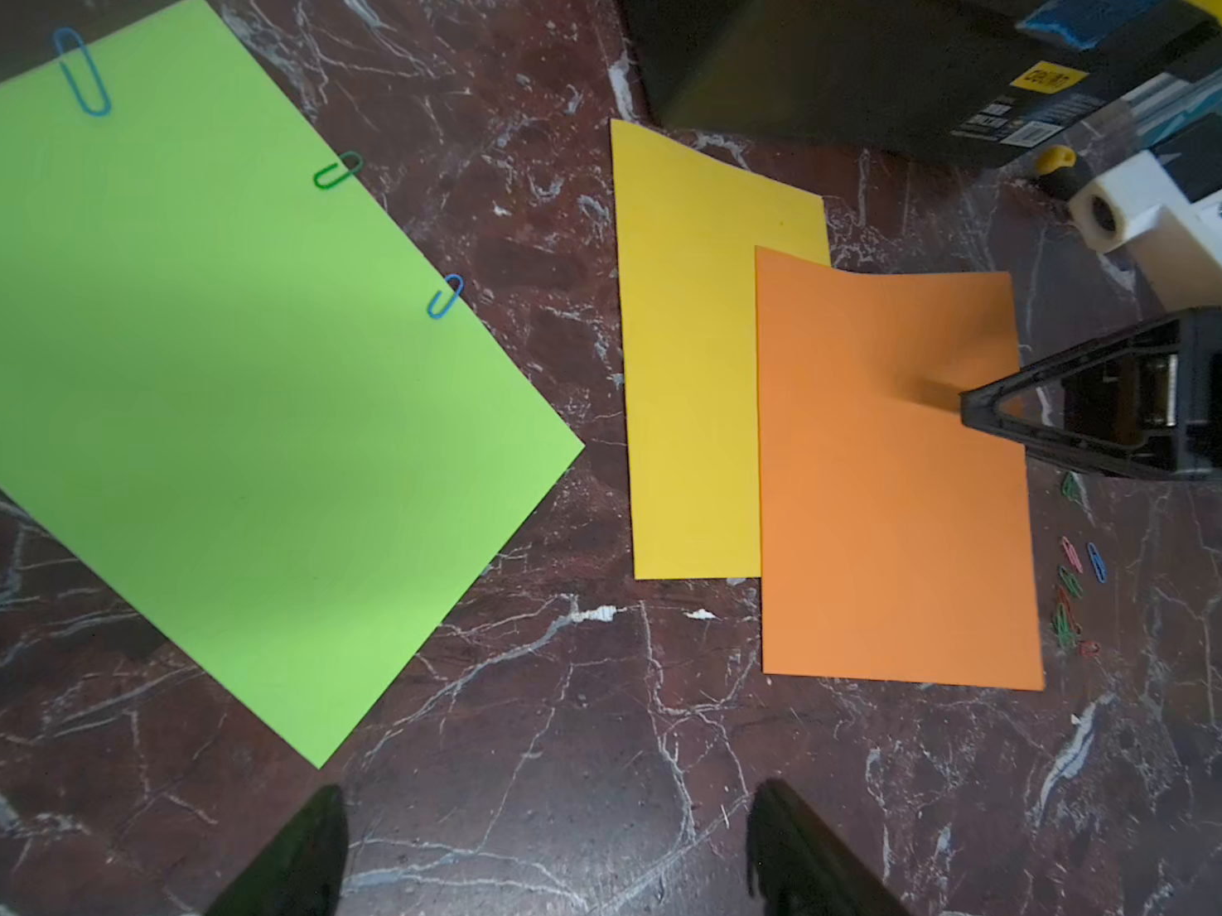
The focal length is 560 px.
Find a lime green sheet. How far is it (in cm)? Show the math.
Location: (144, 380)
Opposite edges: (14, 500), (326, 143)
Size in the image = sqrt((326 - 14)**2 + (500 - 143)**2) = 474 px
Actual size ~ 15.3 cm
Depth = focal length * actual size / size in the image = 560 * 15.3 / 474 = 18.1 cm
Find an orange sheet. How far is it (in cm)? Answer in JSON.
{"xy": [886, 508], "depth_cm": 30.9}
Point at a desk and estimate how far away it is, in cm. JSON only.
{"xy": [616, 724], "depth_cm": 22.5}
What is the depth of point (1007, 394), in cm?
26.8
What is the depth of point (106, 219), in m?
0.18
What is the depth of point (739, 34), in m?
0.23
